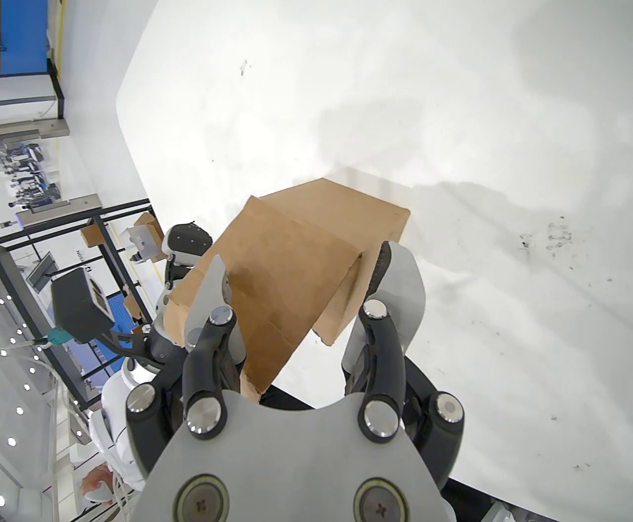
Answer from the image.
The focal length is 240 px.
distance camera pixel column 206, row 291
[A] 0.104m [B] 0.221m [C] 0.470m
[A] 0.104m
Depth reading at pixel column 334, row 417?
[A] 0.027m [B] 0.123m [C] 0.013m [D] 0.058m
[D] 0.058m
Depth reading at pixel column 97, row 315?
[A] 0.683m [B] 0.360m [C] 0.190m
[C] 0.190m
Of pixel column 343, row 227 and pixel column 111, row 171, which one is farther from the camera?
[A] pixel column 343, row 227 [B] pixel column 111, row 171
[B] pixel column 111, row 171
In terms of distance to the camera, which is greater: pixel column 258, row 269 or pixel column 305, row 86?
[A] pixel column 258, row 269 [B] pixel column 305, row 86
[B] pixel column 305, row 86
In the actual world, pixel column 343, row 227 is how far from pixel column 334, row 417?
[A] 0.061m [B] 0.092m [C] 0.139m
[B] 0.092m
